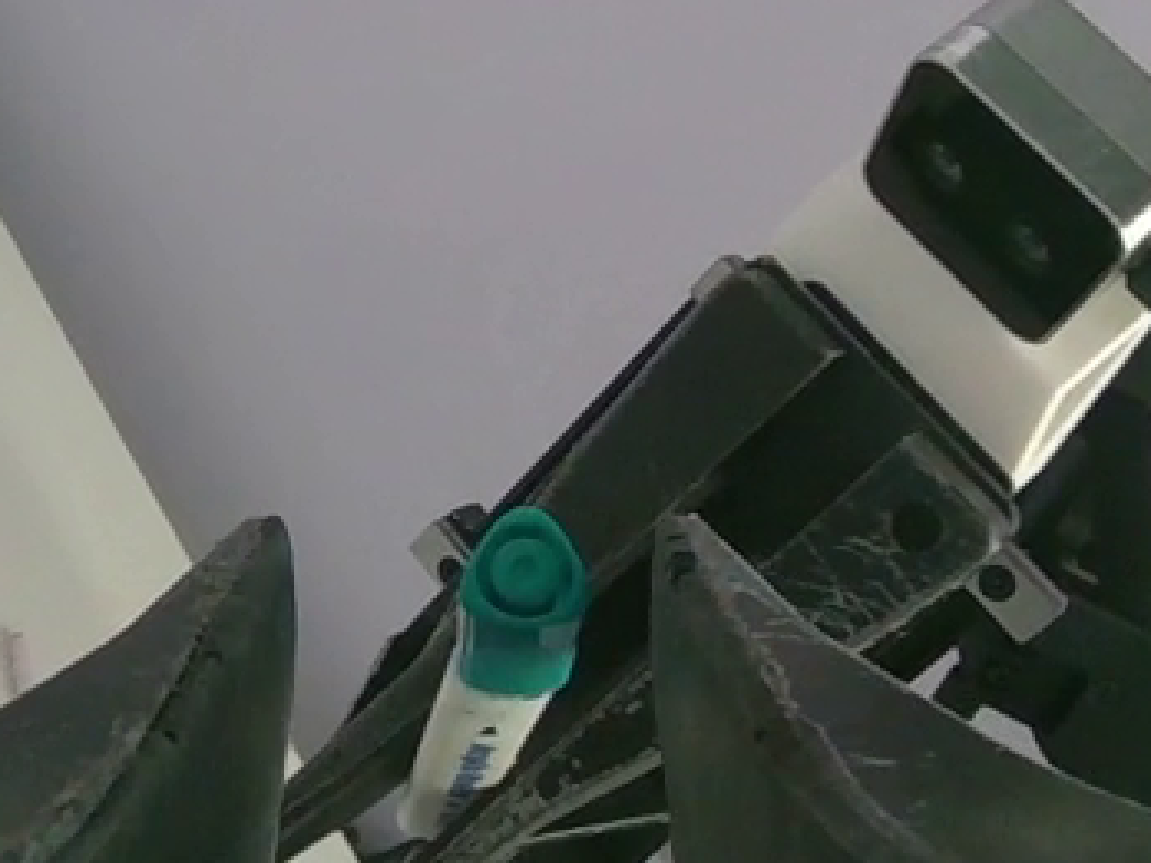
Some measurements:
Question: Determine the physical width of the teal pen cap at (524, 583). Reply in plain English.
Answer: A gripper closing on the teal pen cap at (524, 583) needs an opening of about 1.3 cm.

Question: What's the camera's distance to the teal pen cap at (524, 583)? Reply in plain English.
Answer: Seen from the camera, the teal pen cap at (524, 583) lies at a depth of 14.2 cm.

